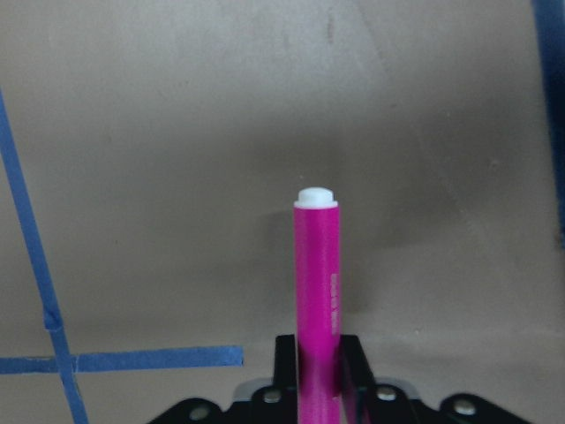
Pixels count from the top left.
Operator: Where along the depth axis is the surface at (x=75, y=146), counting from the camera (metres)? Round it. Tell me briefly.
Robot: The surface at (x=75, y=146) sits 0.20m from the camera.
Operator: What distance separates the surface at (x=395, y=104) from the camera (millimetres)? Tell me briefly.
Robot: The surface at (x=395, y=104) appears at a camera distance of 158mm.
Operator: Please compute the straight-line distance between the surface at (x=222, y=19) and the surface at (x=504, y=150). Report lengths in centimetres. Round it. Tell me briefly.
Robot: Measured in 3D, the distance from the surface at (x=222, y=19) to the surface at (x=504, y=150) is 12cm.
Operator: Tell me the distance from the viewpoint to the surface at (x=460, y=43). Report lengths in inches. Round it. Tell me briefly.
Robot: From the lens, the surface at (x=460, y=43) is about 6in away.
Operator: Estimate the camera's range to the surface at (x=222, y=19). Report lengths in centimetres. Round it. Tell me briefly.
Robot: The surface at (x=222, y=19) lies at roughly 17cm from the camera.
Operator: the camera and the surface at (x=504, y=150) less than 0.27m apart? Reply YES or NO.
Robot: YES
